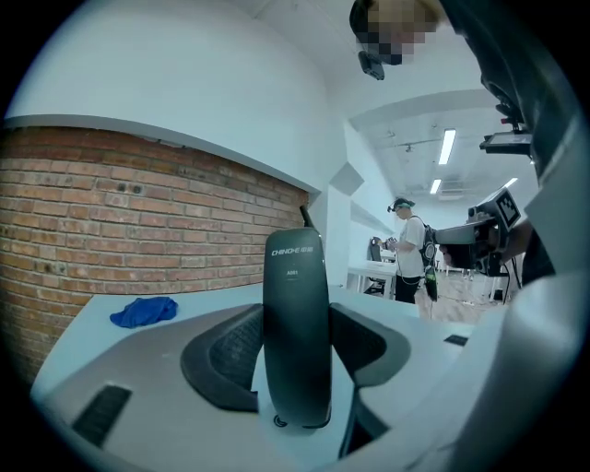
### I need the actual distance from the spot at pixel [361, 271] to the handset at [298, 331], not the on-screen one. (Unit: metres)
approx 1.534 m

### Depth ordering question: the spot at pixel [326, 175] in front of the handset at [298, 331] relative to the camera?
no

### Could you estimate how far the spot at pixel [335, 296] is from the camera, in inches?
Somewhere near 27.2 in.

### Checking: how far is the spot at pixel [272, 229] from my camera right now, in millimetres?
Roughly 879 mm.

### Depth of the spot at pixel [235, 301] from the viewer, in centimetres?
Roughly 54.0 cm from the viewpoint.

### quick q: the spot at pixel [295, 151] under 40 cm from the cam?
no

